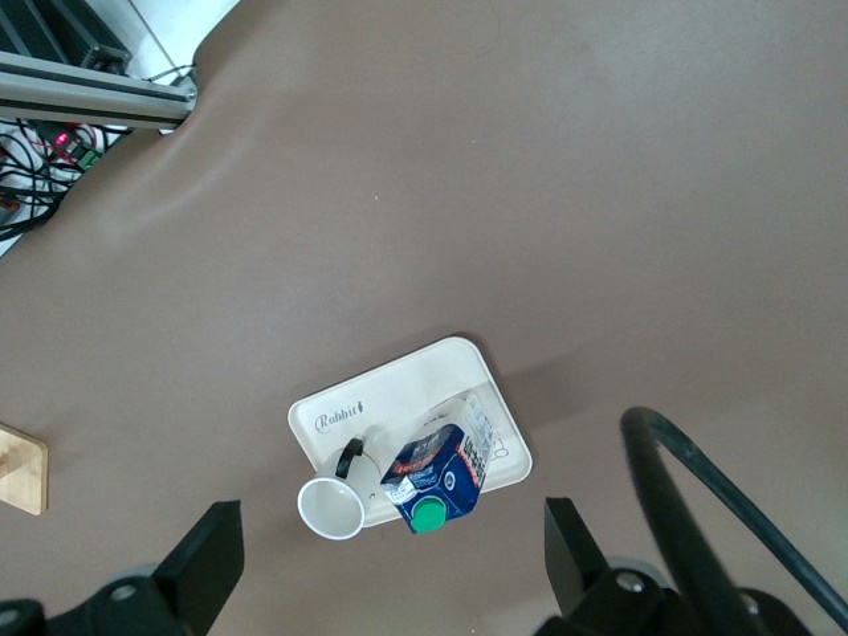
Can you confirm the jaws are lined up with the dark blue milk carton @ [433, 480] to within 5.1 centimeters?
no

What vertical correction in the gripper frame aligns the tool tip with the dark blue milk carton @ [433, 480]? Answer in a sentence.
The up/down offset of the dark blue milk carton @ [433, 480] from the tool axis, in the end effector's frame, is 12.4 centimeters down.

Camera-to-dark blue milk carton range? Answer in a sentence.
The camera is separated from the dark blue milk carton by 47.5 centimeters.

